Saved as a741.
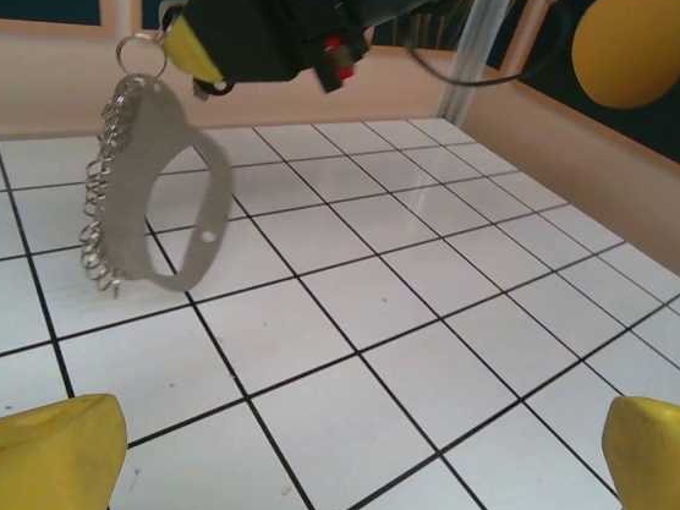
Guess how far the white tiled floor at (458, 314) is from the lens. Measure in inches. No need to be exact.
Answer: about 18 in
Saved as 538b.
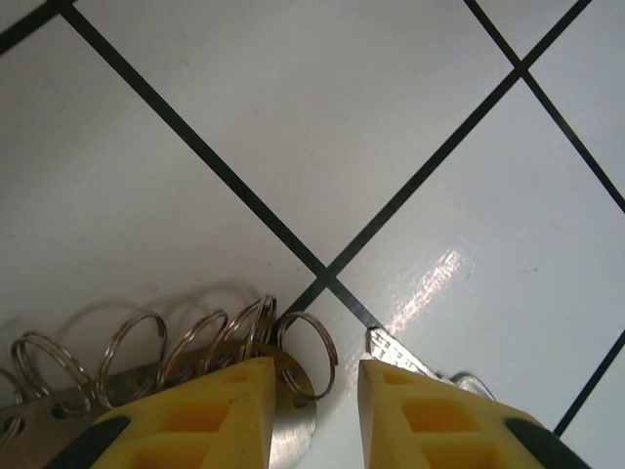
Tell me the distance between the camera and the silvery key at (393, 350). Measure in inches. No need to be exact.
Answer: about 5 in
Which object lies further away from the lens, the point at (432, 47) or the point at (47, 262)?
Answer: the point at (432, 47)
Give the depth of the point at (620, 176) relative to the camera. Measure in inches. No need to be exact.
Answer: about 6 in
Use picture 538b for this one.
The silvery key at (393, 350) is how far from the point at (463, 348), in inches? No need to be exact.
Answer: about 1 in
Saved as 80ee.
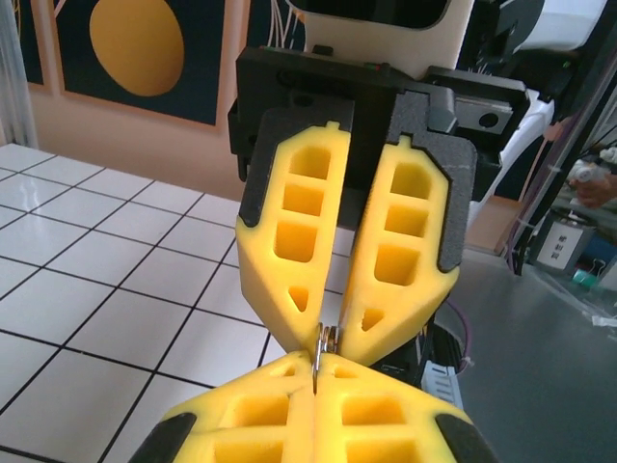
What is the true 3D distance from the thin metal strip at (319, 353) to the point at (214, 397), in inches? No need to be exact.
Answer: about 1 in
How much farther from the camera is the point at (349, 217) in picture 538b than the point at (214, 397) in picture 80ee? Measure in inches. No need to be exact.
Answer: 2 in
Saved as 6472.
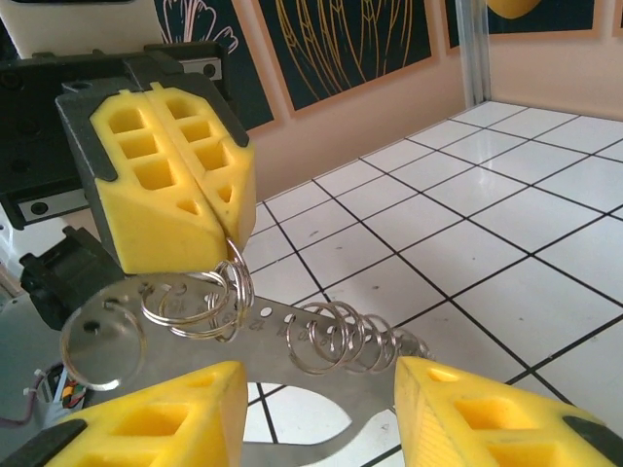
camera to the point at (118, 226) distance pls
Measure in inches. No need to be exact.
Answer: about 4 in
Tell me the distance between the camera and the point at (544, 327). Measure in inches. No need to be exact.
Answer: about 12 in
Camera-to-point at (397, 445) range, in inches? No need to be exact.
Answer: about 11 in
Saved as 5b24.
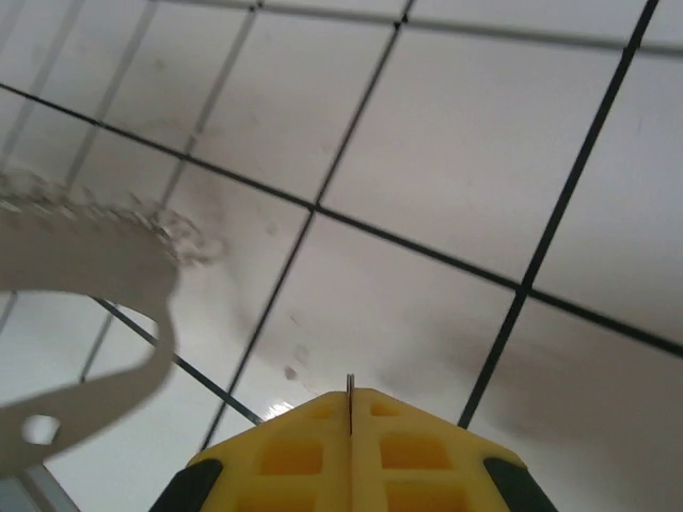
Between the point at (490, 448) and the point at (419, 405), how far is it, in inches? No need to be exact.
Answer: about 4 in
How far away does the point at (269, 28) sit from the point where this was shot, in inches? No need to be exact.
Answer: about 10 in
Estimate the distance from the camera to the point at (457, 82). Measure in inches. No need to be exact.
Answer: about 7 in
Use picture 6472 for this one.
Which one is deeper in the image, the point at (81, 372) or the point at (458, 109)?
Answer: the point at (458, 109)
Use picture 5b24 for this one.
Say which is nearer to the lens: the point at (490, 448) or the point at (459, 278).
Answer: the point at (490, 448)
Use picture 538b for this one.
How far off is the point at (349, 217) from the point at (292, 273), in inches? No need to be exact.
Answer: about 1 in
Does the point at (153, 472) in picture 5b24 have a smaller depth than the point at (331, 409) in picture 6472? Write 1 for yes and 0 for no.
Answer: 1
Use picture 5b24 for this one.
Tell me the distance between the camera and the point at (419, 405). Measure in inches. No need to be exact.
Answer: about 6 in
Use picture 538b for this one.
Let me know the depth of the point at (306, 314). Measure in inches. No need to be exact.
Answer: about 4 in
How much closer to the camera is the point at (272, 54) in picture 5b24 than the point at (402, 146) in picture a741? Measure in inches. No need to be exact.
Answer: 20 in
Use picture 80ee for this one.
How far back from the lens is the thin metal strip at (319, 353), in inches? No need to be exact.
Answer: about 3 in
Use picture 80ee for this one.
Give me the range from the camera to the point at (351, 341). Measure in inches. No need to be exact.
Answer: about 4 in
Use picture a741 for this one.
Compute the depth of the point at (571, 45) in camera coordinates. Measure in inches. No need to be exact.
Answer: about 29 in
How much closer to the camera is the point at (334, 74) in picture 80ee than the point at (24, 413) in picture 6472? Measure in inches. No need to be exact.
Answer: 12 in
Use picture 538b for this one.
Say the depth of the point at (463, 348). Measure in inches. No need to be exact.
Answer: about 5 in
